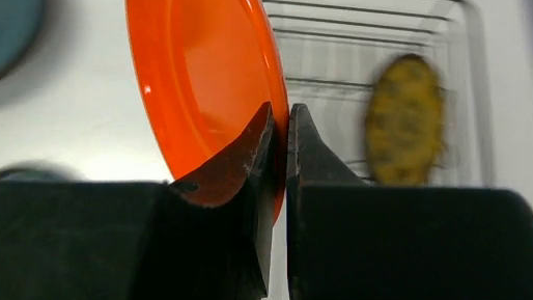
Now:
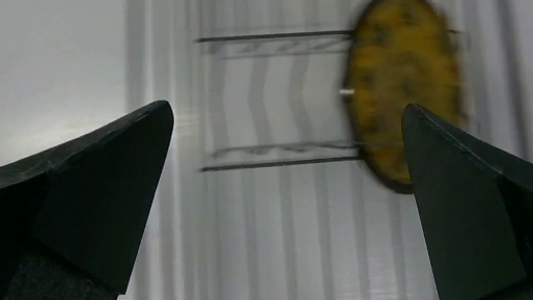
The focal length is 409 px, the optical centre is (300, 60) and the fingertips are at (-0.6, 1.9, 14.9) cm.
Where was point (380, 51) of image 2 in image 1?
[391, 102]
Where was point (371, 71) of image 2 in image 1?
[384, 115]
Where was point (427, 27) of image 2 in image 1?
[426, 82]
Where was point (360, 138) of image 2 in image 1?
[372, 164]
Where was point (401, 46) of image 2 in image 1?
[408, 96]
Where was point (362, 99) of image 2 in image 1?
[376, 135]
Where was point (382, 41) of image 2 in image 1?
[393, 94]
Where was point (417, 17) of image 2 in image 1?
[419, 78]
